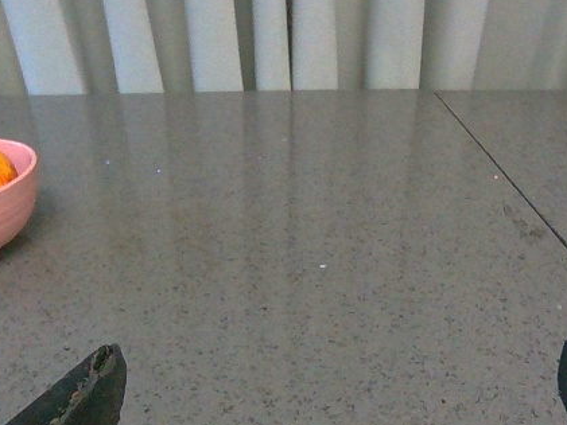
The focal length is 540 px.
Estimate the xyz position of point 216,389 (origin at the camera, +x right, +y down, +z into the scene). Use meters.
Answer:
(-0.033, 0.086, 0.256)

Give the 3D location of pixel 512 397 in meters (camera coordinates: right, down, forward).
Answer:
(0.109, 0.088, 0.250)

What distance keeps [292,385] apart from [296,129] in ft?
1.219

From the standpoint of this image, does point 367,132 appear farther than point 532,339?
Yes

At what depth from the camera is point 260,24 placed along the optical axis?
0.689 metres

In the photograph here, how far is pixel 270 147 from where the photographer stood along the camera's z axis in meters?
0.544

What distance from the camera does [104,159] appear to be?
52.2 cm

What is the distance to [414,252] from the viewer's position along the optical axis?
36.5 cm

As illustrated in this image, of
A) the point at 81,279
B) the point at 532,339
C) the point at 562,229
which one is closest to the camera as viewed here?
the point at 532,339

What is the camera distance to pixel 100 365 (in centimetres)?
9.0

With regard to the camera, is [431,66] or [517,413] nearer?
[517,413]

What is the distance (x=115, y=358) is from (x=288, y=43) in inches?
26.52

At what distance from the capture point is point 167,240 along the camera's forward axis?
381 mm

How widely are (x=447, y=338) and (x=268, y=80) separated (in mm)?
508

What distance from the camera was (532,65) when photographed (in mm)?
738

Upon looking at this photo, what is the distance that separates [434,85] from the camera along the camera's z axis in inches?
29.06

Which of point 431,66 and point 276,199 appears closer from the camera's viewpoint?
point 276,199

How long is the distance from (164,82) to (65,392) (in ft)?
2.296

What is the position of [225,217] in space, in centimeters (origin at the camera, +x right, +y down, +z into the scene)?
(-4.4, 0.4, 41.2)

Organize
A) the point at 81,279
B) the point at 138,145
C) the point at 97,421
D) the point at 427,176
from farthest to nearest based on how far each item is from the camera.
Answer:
the point at 138,145 > the point at 427,176 > the point at 81,279 > the point at 97,421

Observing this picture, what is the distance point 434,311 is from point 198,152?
30.9 centimetres

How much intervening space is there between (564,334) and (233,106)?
18.58 inches

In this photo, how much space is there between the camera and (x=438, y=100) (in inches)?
26.67
